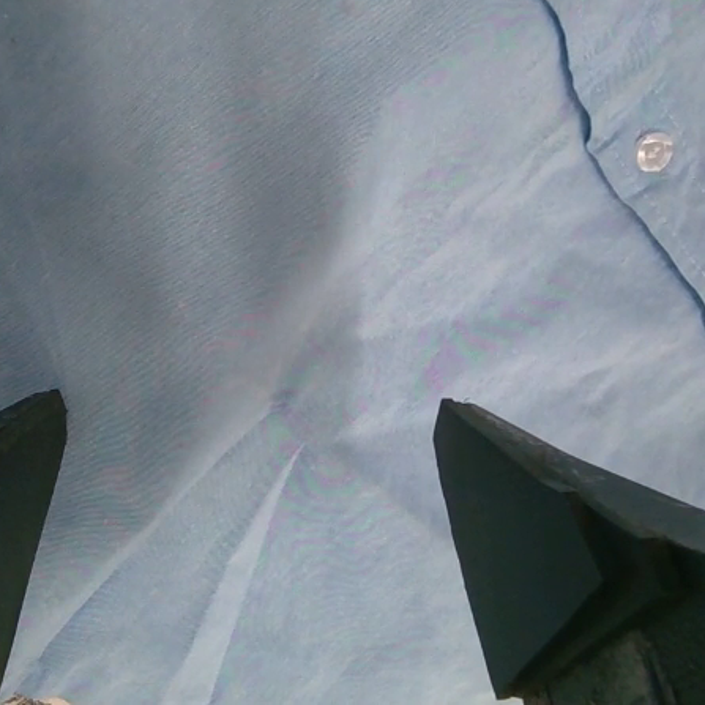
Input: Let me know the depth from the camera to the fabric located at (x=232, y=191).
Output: 17.3 cm
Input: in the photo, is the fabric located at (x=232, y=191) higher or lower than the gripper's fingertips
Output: higher
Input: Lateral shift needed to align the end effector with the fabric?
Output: 0.4 cm to the left
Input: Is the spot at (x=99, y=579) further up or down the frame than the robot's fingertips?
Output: down
